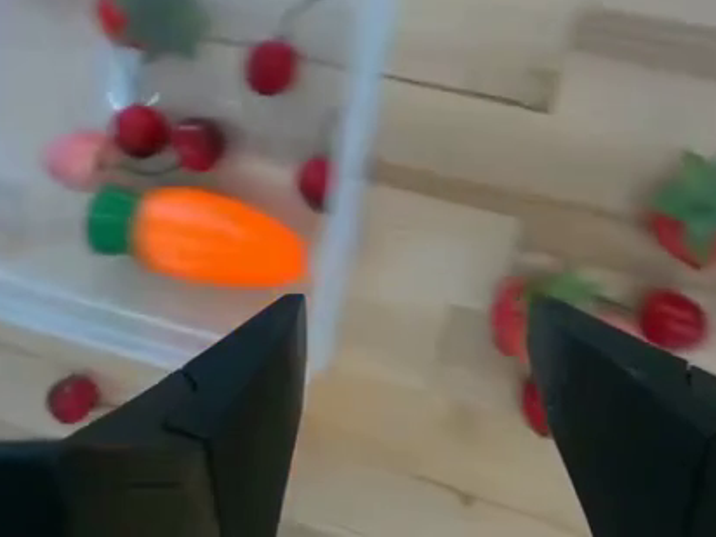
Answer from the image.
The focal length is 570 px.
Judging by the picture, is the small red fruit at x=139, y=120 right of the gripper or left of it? left
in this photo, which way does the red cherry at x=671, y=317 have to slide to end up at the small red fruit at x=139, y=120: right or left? left
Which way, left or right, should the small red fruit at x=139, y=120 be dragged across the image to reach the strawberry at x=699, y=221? right
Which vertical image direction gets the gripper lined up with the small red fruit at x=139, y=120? up
